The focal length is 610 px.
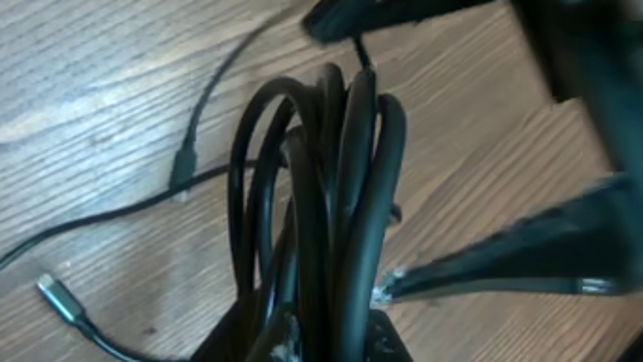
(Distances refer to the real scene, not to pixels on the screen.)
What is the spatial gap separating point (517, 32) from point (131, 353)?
1.220 ft

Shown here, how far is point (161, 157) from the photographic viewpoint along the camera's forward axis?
370 millimetres

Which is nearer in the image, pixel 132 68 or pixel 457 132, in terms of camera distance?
pixel 132 68

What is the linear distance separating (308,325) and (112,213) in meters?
0.294

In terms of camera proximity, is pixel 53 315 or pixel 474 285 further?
pixel 53 315

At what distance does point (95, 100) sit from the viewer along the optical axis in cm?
35.9

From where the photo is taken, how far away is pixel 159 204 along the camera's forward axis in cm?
36.7

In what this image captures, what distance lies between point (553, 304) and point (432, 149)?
0.154 meters

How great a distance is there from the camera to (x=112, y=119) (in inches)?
14.24

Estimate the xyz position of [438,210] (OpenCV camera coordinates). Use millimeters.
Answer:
(84, 20, 443)

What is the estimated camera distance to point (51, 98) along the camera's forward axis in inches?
13.78

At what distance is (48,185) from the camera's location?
13.58 inches

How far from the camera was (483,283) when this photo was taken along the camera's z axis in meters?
0.179

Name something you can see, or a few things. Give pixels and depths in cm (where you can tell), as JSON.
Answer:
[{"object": "cables", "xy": [327, 187]}, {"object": "silver-tipped plug", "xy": [53, 296], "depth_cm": 33.9}]

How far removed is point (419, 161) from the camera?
0.441 m

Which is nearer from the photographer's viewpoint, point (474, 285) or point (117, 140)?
point (474, 285)

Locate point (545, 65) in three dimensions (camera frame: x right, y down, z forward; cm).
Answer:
(7.8, -4.0, 20.7)
